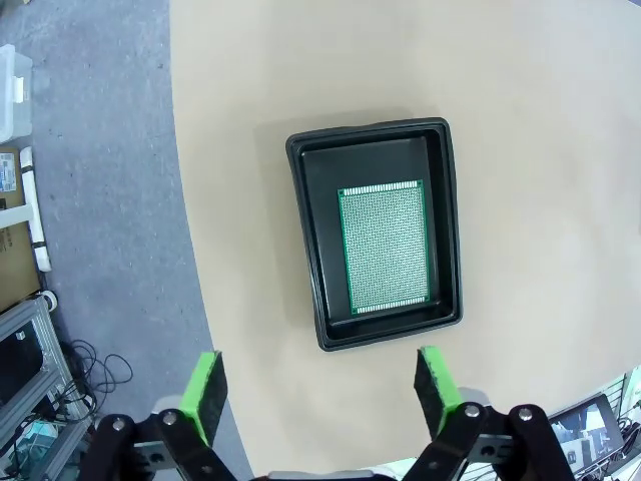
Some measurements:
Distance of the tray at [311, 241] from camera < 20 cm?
No

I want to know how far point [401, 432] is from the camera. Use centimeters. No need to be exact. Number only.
38

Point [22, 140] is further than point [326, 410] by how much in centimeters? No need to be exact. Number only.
64

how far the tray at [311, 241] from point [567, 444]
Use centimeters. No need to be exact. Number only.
71

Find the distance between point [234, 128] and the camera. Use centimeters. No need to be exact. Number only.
29

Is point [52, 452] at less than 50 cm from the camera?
No

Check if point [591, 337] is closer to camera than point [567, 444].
Yes

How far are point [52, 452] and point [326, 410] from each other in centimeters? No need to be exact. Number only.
130

